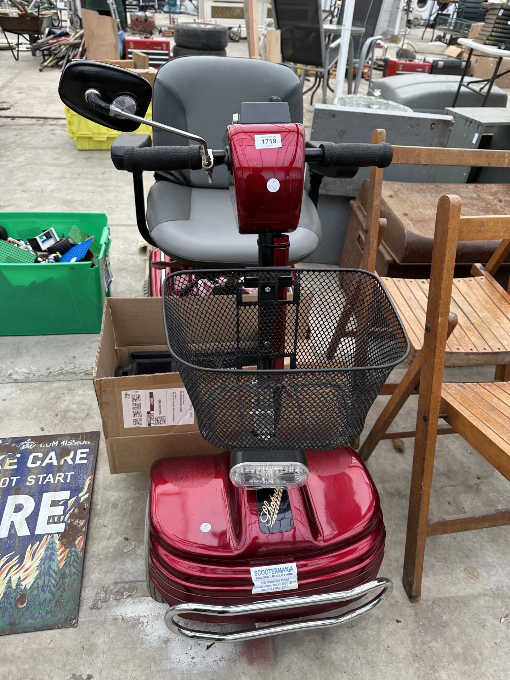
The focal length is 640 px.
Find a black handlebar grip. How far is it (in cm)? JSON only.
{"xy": [162, 158], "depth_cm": 89.2}
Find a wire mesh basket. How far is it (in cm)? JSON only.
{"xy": [281, 353], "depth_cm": 98.5}
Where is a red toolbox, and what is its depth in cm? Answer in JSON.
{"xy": [404, 67], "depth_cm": 476.8}
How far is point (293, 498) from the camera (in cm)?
104.5
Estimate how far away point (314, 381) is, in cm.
84.0
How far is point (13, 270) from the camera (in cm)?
155.5
